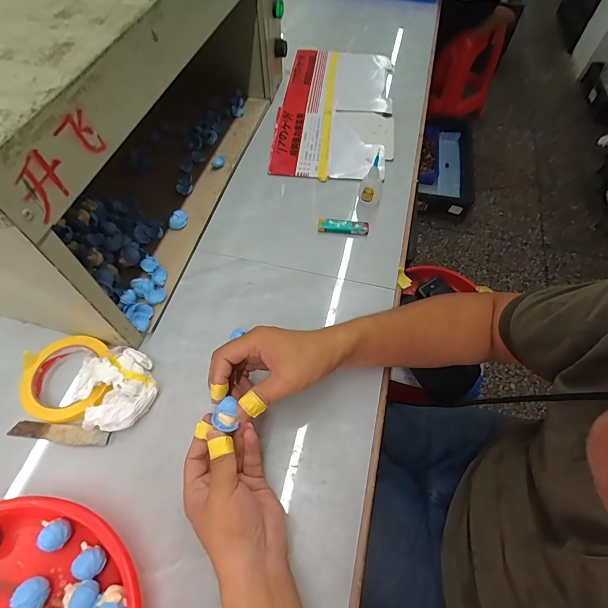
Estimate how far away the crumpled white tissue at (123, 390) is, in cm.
43.2
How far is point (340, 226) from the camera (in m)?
0.571
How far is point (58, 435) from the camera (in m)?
0.417
